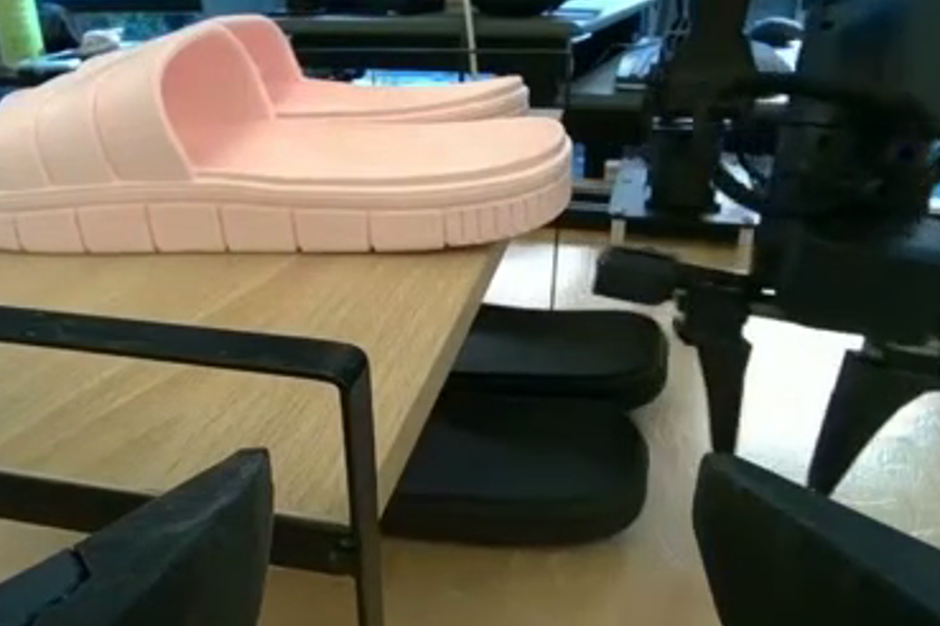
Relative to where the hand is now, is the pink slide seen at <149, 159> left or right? left
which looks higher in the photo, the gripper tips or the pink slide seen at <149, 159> the pink slide seen at <149, 159>
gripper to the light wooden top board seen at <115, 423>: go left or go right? left
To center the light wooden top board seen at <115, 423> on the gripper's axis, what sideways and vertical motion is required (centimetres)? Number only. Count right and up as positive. -7.6, -2.3
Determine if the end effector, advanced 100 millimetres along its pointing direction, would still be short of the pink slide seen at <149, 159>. yes
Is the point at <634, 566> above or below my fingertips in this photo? below
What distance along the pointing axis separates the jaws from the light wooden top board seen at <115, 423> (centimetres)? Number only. 6.8
